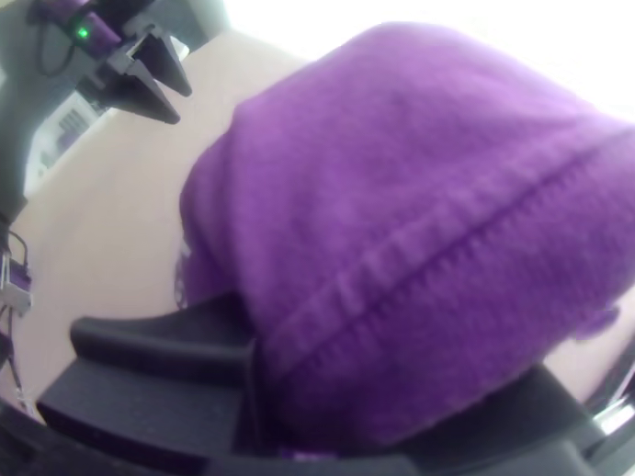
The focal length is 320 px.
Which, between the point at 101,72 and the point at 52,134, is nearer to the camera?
the point at 101,72

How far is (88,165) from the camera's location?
494mm

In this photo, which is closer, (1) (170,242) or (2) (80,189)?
(1) (170,242)

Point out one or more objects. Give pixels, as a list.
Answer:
- t-shirt [423, 189]

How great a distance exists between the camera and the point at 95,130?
54.5cm

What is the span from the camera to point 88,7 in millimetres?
174

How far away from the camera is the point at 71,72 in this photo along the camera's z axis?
207 mm

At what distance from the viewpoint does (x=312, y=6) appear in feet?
1.661

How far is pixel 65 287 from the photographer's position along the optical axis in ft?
1.221

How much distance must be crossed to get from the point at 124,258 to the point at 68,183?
309 millimetres

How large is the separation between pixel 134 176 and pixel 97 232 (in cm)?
10.8

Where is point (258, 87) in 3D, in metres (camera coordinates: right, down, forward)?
(-0.095, -0.238, 0.458)

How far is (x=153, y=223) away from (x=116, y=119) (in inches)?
13.89

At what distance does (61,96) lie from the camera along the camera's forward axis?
2.366 feet

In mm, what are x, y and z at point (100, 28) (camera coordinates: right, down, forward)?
(-202, -185, 190)

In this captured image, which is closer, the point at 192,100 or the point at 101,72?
the point at 101,72

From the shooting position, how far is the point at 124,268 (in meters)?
0.359

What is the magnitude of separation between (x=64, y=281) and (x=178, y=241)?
241 mm
